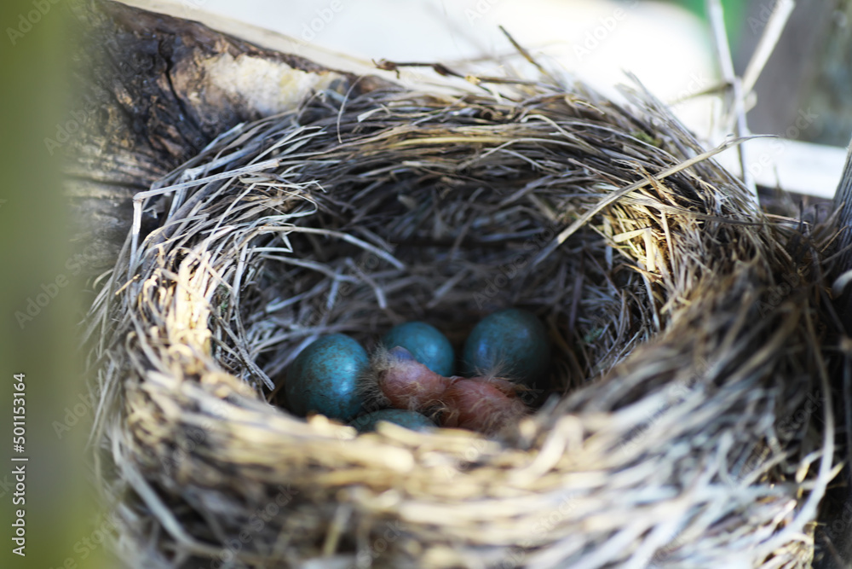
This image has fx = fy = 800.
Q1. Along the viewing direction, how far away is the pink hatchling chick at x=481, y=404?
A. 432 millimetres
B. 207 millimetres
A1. B

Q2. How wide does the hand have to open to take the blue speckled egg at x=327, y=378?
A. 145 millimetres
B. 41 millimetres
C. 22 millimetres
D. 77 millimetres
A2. C

